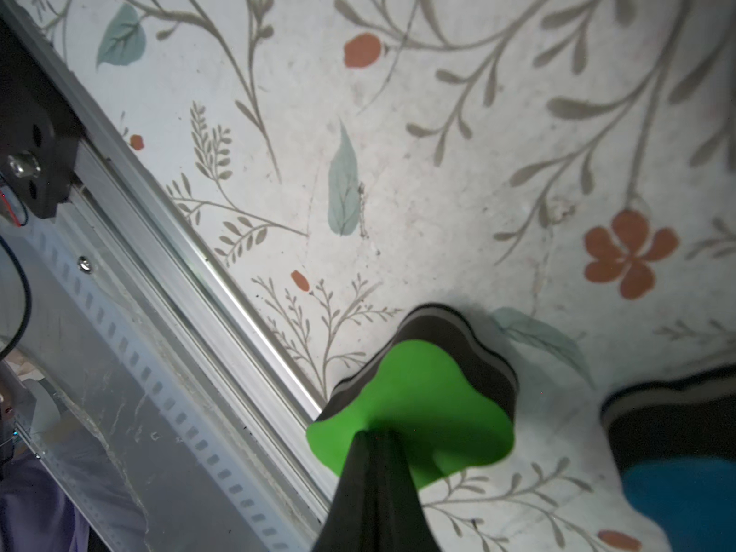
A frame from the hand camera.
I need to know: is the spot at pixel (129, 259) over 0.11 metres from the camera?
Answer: yep
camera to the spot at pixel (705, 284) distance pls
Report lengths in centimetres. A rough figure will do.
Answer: Somewhere near 6 centimetres.
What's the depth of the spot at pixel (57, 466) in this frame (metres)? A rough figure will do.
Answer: It's roughly 0.41 metres from the lens.
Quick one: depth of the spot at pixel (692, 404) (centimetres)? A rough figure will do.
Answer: The depth is 7 centimetres.
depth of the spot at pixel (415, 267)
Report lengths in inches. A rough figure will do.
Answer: Close to 4 inches.
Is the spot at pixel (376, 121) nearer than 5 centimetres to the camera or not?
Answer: nope
